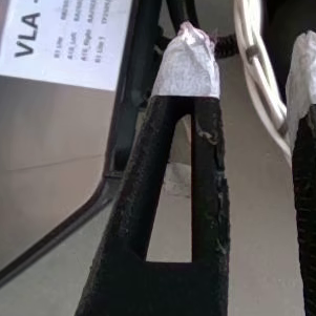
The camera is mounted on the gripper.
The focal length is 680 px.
So which is further, the surface at x=29, y=14 or the surface at x=241, y=297? The surface at x=241, y=297 sits farther back.
Is the surface at x=263, y=299 more in the foreground than the surface at x=115, y=15? (yes/no) no
In three-dimensional space, how far apart are the surface at x=29, y=14 and the surface at x=115, y=15, in centimetres? Close to 6.3 cm.
depth from camera for the surface at x=20, y=109
I need it in centimetres. Roughly 48.6 cm from the viewpoint.
How much is the distance from the surface at x=263, y=299 to the surface at x=20, y=109, in centimetres? It's about 34.8 cm.
